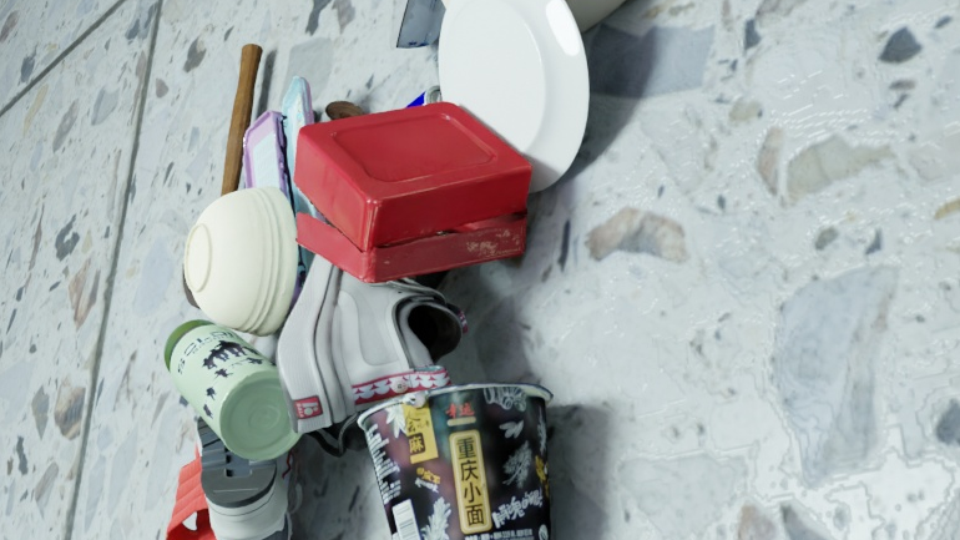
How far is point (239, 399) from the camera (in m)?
0.977
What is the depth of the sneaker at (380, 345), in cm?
90.5
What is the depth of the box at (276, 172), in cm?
114.3
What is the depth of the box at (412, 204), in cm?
89.7
